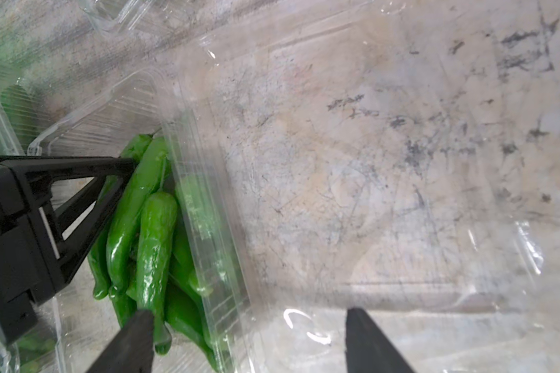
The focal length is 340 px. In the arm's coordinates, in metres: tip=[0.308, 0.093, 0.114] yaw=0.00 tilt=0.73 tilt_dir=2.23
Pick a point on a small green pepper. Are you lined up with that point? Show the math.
Small green pepper: pixel (151, 172)
Going straight down, the gripper lands at: (340, 256)
Offset right in the image ≈ -0.108 m
Offset up in the image ≈ 0.043 m
Image right, in the arm's axes = (cos(yaw), sin(yaw)) = (cos(0.00), sin(0.00)) = (1.000, 0.000)
Image up, in the arm's axes = (-sin(yaw), cos(yaw)) = (0.000, 1.000)
Move = offset right × image right + offset up × image up = -0.108 × (1.000, 0.000) + 0.043 × (0.000, 1.000) = (-0.108, 0.043) m
New position = tip + move = (0.308, 0.093) + (-0.108, 0.043) = (0.200, 0.136) m
Distance to move = √((-0.108)² + 0.043²) = 0.116 m
Lined up (within 0.02 m)? 0.116 ≥ 0.02, so no
